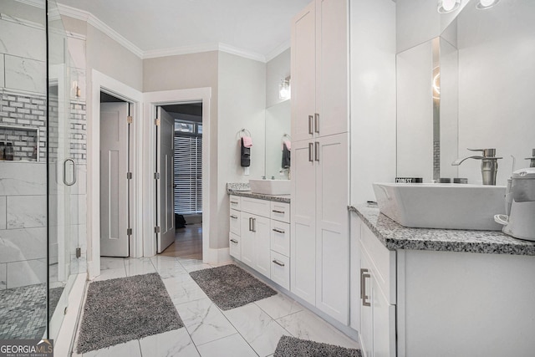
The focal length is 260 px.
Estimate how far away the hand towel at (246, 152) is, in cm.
322.1
